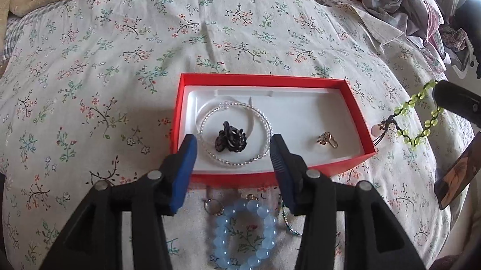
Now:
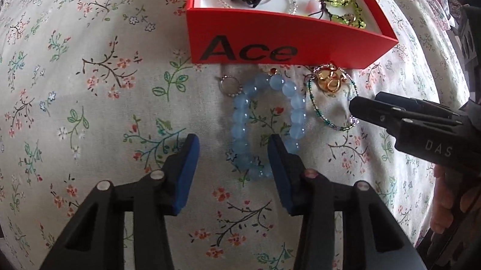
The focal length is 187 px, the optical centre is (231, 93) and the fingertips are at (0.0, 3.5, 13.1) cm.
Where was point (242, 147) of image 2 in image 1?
[223, 253]
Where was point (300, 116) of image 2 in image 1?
[271, 233]
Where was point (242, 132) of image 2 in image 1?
[223, 242]
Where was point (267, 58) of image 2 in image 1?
[245, 187]
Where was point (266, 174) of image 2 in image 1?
out of view
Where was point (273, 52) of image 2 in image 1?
[250, 183]
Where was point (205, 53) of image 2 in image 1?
[192, 184]
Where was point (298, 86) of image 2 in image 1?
[272, 206]
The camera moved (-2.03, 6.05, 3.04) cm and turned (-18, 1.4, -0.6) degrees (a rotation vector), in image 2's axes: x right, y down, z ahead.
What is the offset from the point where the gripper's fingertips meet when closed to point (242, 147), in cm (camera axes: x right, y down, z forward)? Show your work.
In image 1: (223, 253)
Lens distortion: too large to triangulate
Depth by eye ≈ 12.6 cm
Right of the camera ≈ 0.7 cm
Down from the camera ≈ 3.8 cm
From the fingertips = (right, down, depth) - fingertips = (0.7, 3.8, 12.6) - (0.0, 3.5, 13.1) = (0.7, 0.3, -0.5) cm
If I closed now, would that point be between the fingertips? yes
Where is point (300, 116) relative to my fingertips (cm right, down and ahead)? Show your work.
In image 1: (271, 233)
Lens distortion: too large to triangulate
Depth by eye ≈ 13.1 cm
Right of the camera ≈ 5.1 cm
Down from the camera ≈ 1.8 cm
From the fingertips = (right, down, depth) - fingertips = (5.1, 1.8, 13.1) - (0.0, 3.5, 13.1) = (5.1, -1.7, 0.0) cm
If I closed now, would that point be between the fingertips? no
